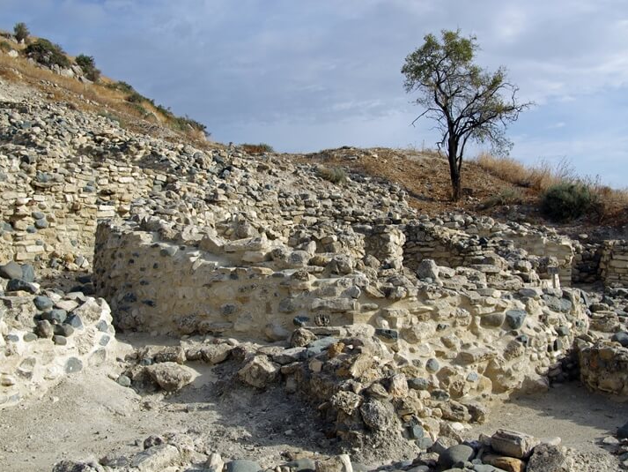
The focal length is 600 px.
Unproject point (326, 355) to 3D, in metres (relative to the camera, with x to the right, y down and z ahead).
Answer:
(0.09, 0.92, 4.56)

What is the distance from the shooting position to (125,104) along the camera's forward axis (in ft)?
85.1

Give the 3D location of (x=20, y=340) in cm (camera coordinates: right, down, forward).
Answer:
(-216, 77, 437)

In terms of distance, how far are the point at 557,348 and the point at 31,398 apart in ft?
16.1

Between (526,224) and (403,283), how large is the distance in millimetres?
10585

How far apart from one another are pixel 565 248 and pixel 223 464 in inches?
401

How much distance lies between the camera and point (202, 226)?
7.95 meters

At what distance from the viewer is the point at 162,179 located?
1165 cm

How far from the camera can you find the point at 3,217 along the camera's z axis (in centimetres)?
892

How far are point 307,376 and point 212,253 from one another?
2083mm

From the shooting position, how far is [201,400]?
4.71 m

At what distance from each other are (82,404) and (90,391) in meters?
0.19

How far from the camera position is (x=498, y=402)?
17.7 feet

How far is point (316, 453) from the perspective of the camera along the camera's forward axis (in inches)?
151

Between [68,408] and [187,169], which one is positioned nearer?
[68,408]

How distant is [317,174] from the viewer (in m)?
17.1

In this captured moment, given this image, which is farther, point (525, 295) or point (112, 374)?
point (525, 295)

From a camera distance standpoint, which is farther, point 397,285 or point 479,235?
point 479,235

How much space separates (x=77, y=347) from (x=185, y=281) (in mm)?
1376

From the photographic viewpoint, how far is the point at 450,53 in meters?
19.0

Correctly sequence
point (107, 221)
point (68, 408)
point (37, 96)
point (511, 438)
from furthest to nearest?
1. point (37, 96)
2. point (107, 221)
3. point (68, 408)
4. point (511, 438)

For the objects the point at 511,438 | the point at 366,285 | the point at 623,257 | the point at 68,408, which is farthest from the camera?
the point at 623,257

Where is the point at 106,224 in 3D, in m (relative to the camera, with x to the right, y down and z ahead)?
(-2.58, -0.14, 7.40)
